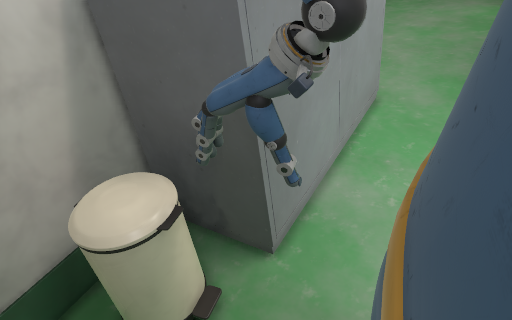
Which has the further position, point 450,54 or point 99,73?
point 450,54

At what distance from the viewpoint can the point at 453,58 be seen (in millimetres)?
2097

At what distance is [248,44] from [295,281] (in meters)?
0.666

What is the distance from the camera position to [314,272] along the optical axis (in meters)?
1.059

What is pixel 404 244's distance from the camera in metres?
0.156

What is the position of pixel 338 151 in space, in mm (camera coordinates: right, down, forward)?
(336, -35, 1488)

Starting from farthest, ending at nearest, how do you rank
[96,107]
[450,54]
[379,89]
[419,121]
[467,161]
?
1. [450,54]
2. [379,89]
3. [419,121]
4. [96,107]
5. [467,161]

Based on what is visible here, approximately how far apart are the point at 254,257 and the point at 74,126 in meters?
0.636

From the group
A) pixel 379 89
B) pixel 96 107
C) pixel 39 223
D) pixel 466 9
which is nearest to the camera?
pixel 39 223

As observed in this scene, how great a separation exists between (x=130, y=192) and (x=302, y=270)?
1.786 ft

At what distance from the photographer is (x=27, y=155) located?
0.875 meters

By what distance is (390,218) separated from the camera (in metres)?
1.188

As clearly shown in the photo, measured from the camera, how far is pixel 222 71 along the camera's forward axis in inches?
31.76

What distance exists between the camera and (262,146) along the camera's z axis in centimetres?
89.9

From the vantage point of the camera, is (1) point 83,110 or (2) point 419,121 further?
(2) point 419,121

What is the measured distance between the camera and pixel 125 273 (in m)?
0.804

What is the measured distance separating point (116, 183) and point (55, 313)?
46.5 centimetres

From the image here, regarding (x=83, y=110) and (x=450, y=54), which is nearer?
(x=83, y=110)

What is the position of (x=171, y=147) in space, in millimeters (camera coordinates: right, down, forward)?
(-250, -37, 1078)

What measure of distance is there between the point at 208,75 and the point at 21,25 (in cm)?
42.1

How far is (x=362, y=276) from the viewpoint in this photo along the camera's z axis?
1029 millimetres

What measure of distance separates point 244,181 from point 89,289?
594mm

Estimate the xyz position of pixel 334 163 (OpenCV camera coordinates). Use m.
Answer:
(0.313, 0.014, 1.456)
